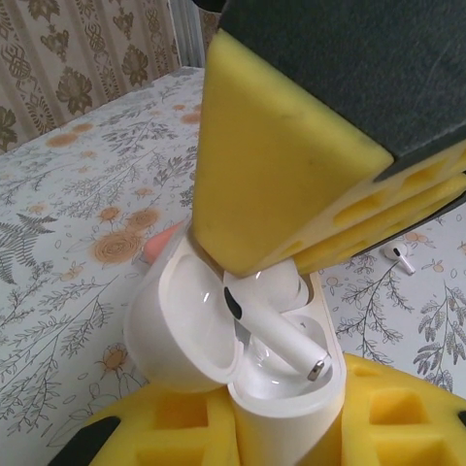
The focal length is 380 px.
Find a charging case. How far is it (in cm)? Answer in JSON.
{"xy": [186, 344], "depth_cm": 6.0}
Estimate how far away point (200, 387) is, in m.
0.065
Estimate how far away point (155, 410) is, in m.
0.068
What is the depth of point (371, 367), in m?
0.078
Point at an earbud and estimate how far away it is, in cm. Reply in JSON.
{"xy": [396, 251], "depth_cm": 30.7}
